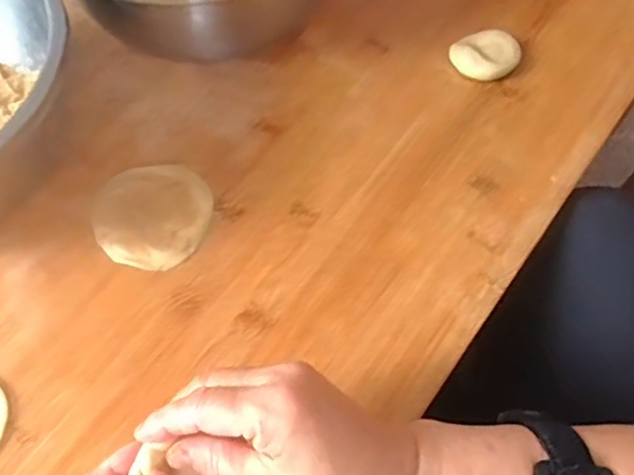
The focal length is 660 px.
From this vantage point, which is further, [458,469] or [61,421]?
[61,421]

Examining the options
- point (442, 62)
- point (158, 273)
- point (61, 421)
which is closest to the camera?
point (61, 421)

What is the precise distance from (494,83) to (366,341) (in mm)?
227

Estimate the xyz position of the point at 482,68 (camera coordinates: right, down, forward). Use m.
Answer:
(0.120, -0.121, 0.505)

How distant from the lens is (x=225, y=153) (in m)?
0.47

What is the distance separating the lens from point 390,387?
387 mm

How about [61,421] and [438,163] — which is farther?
[438,163]

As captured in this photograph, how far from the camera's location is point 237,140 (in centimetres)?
47.6

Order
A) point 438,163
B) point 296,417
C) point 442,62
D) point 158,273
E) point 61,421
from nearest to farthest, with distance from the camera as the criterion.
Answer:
point 296,417
point 61,421
point 158,273
point 438,163
point 442,62

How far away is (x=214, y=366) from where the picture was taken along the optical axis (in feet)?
1.28

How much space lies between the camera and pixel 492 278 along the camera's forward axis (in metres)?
0.43

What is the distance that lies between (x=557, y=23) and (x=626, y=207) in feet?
0.54

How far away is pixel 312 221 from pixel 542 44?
238 millimetres

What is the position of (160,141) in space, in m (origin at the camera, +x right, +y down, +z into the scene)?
(-0.113, -0.066, 0.472)

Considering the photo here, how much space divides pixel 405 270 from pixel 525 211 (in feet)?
0.31

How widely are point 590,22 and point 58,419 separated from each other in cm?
48.3

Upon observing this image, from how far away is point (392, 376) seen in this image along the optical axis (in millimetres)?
391

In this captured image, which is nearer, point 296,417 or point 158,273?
point 296,417

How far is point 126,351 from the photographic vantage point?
39.3cm

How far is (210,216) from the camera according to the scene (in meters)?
0.44

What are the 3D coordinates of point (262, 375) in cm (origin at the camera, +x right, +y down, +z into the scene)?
(-2.6, 6.5, 30.0)

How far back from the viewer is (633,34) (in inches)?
21.12

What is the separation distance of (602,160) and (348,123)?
72.4cm
